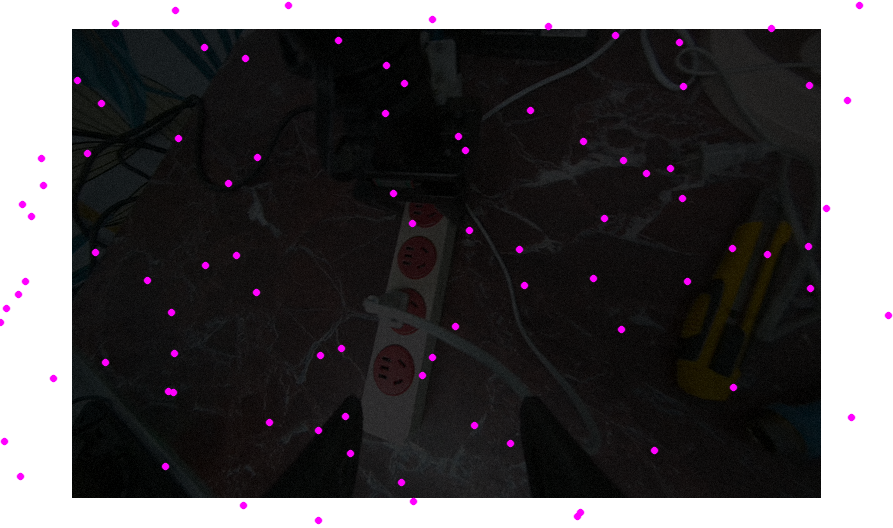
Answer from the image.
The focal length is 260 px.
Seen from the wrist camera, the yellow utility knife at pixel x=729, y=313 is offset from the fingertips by 0.204m right.
